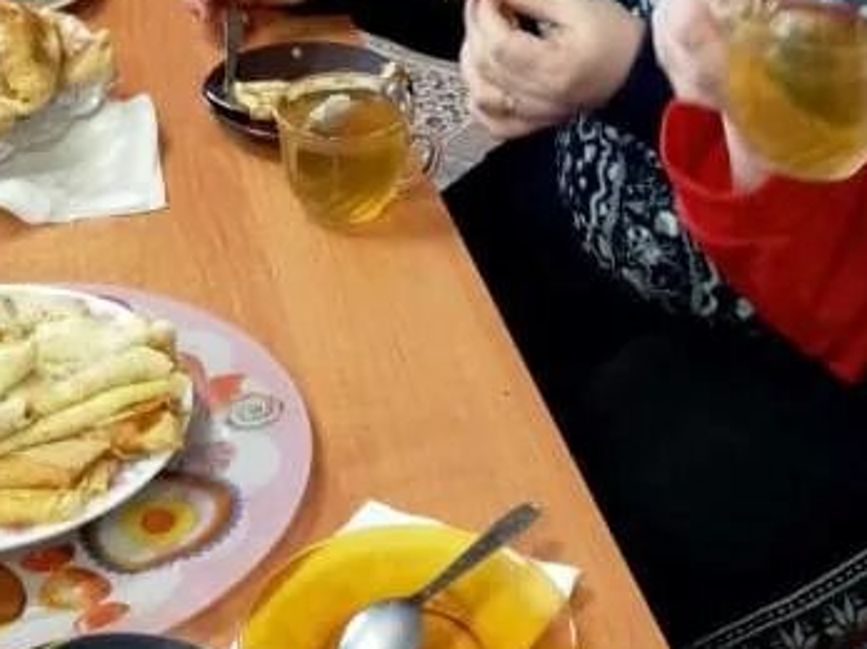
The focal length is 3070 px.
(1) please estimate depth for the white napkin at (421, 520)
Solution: 4.7 feet
